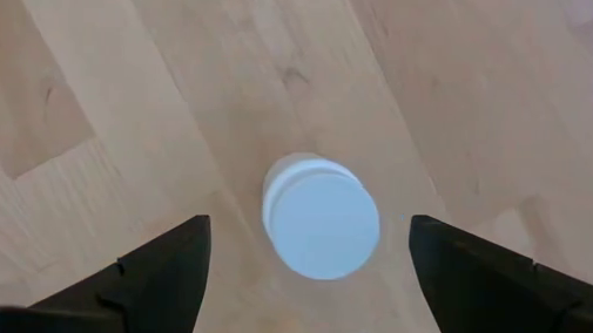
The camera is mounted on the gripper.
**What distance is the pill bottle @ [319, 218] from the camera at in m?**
0.119

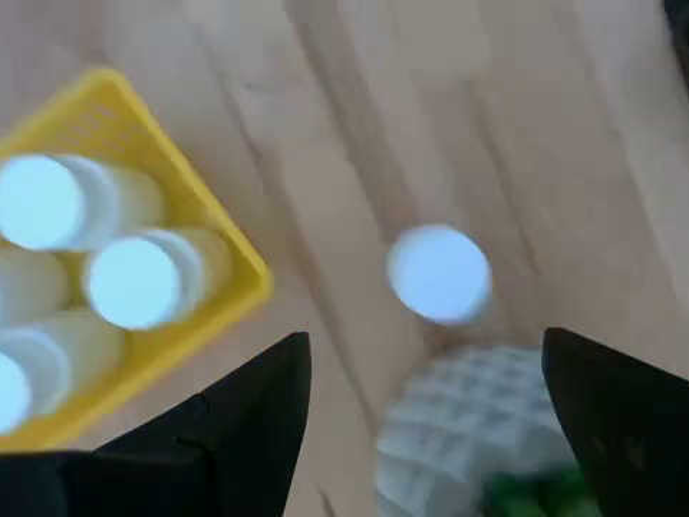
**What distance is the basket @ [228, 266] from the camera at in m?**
0.215

